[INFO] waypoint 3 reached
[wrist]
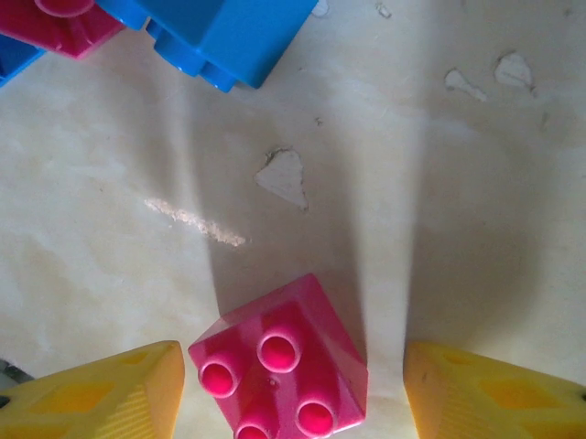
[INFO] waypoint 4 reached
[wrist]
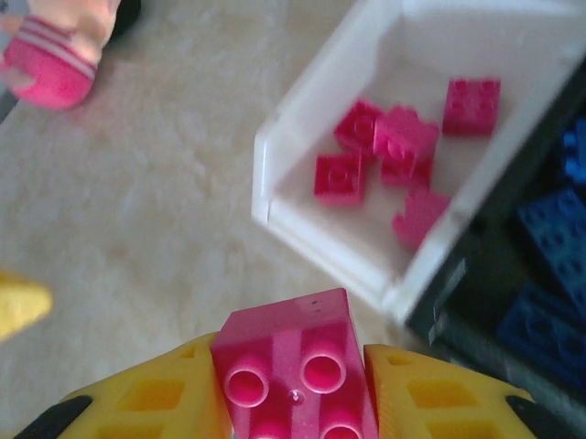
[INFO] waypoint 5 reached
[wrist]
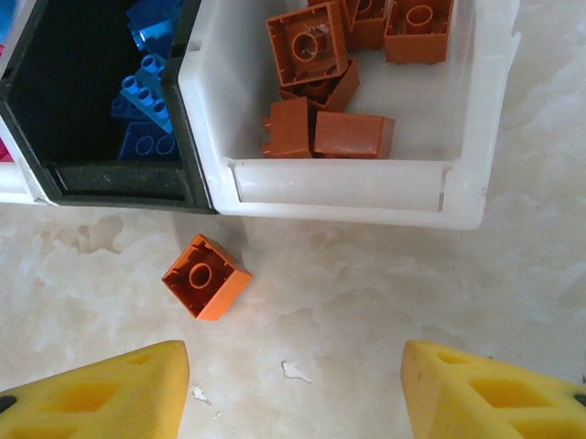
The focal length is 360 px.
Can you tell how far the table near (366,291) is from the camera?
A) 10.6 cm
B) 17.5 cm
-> B
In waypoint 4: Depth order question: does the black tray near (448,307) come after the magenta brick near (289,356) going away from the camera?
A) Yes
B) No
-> A
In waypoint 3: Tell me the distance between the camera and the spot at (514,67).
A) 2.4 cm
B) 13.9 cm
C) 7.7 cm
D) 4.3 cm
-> C
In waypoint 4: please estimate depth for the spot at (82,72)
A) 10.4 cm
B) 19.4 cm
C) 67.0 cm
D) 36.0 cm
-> D
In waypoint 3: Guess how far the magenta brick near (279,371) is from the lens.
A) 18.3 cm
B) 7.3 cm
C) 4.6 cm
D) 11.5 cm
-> B
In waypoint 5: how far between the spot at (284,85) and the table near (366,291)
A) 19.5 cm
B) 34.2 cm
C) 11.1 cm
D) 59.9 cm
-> C
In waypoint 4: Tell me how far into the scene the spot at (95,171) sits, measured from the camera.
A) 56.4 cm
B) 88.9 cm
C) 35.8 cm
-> C
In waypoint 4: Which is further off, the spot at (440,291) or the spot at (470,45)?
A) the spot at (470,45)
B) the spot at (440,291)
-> A
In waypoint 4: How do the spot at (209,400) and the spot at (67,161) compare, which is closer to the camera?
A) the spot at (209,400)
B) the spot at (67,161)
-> A
